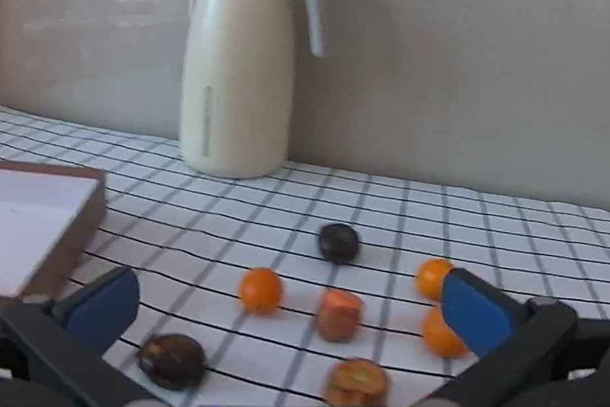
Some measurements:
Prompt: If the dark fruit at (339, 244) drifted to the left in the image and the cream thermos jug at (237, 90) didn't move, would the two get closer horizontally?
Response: yes

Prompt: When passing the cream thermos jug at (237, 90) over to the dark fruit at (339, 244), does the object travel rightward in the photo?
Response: yes

